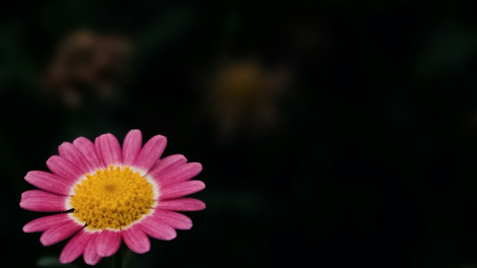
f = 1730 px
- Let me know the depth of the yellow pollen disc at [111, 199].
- 40.9 cm
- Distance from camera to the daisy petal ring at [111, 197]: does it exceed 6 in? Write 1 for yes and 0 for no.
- 1
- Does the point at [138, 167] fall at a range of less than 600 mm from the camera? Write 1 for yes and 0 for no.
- 1
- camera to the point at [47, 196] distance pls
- 41.6 cm
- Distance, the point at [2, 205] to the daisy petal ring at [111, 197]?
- 21.0 cm
